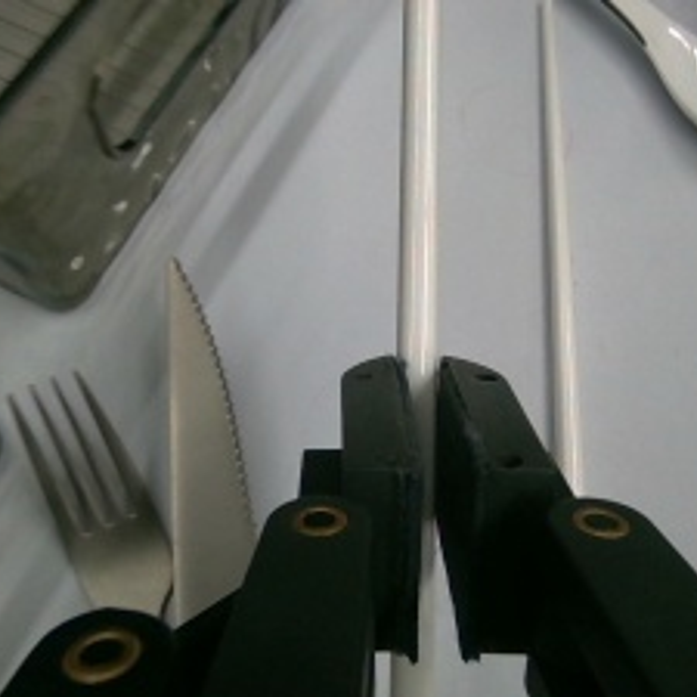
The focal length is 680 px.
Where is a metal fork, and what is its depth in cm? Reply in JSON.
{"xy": [97, 494], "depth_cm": 17.7}
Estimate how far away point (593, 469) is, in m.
0.195
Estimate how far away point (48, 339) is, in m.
0.189
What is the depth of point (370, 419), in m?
0.088
